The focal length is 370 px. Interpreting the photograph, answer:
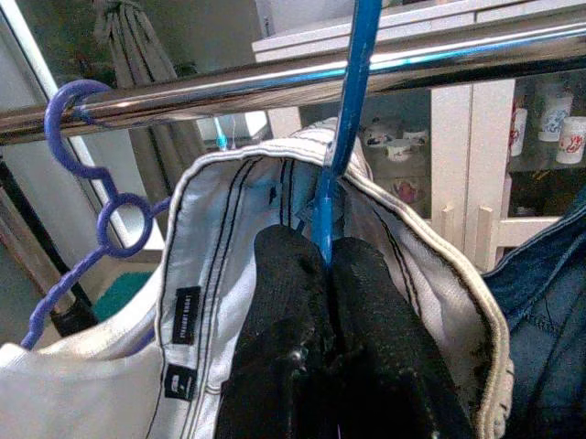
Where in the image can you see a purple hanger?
[87, 174]

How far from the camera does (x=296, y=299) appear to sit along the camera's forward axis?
65 mm

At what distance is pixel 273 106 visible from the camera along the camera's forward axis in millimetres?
159

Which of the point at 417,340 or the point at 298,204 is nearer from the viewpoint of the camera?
the point at 417,340

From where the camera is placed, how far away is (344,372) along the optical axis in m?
0.06

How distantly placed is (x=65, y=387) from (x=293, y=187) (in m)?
0.16

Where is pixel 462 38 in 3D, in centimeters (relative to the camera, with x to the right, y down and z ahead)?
(6.2, -6.4, 13.2)

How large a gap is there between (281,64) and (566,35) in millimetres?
100

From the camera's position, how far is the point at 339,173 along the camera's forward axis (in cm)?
9.0

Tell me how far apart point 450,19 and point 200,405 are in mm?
684

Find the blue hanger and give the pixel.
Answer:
(343, 137)

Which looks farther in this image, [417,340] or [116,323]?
[116,323]

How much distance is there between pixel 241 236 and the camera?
13.9 centimetres

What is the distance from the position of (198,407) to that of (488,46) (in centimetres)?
18.1

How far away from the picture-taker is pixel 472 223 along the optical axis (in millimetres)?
739

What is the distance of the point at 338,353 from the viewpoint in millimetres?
65

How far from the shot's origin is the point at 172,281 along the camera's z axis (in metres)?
0.14

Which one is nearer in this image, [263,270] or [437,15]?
[263,270]

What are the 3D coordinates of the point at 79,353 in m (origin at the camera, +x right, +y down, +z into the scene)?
(-0.118, 0.076, 0.200)
